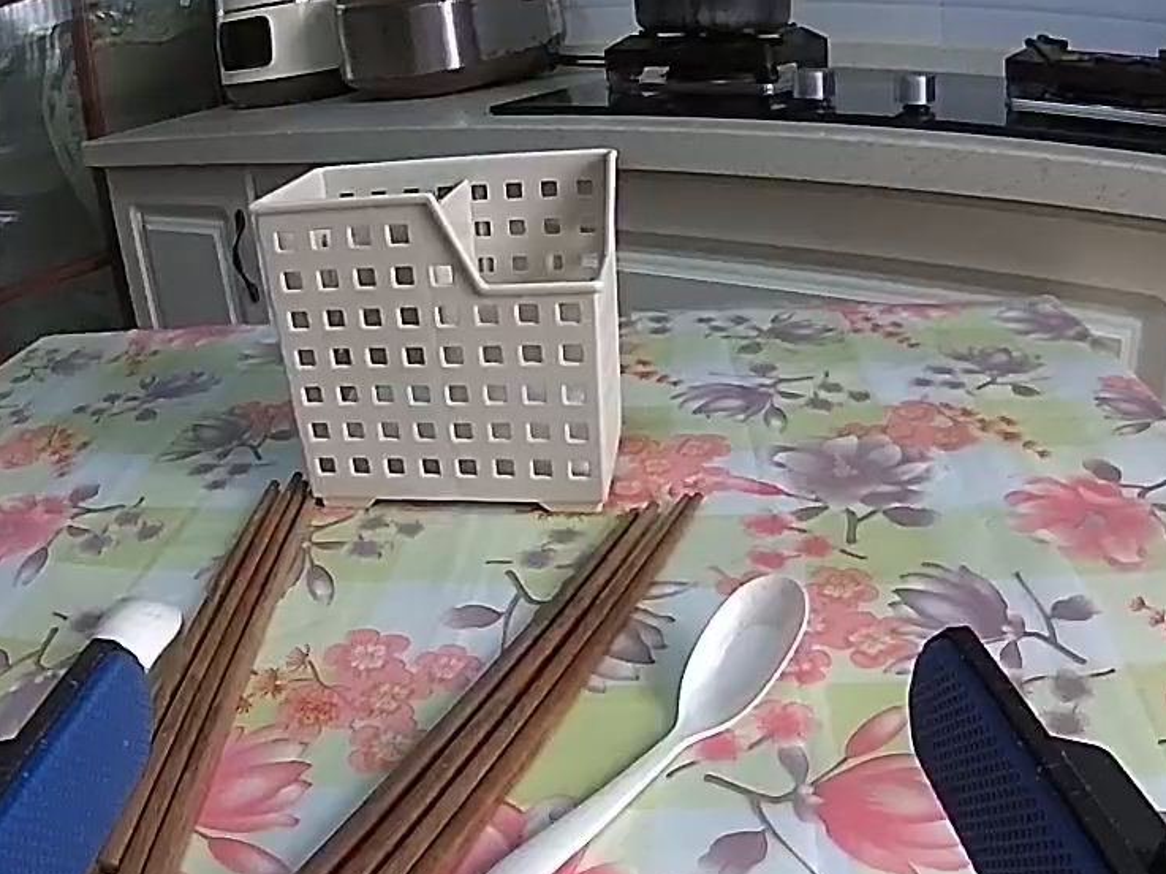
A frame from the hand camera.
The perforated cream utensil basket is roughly 14.8 centimeters across.
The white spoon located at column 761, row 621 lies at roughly 32.5 centimeters from the camera.
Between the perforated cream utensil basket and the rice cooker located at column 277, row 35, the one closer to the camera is the perforated cream utensil basket.
